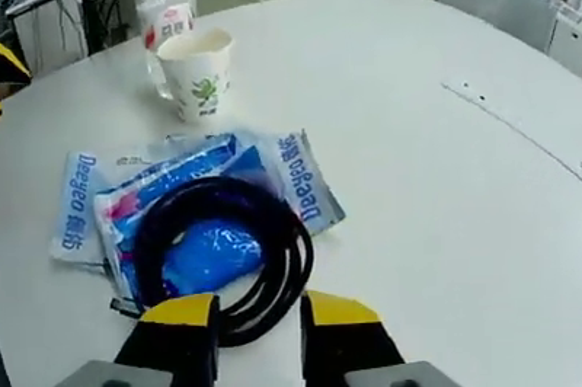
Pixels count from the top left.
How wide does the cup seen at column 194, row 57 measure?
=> roughly 58 mm
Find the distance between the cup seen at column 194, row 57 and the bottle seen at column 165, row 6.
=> Looks like 78 mm.
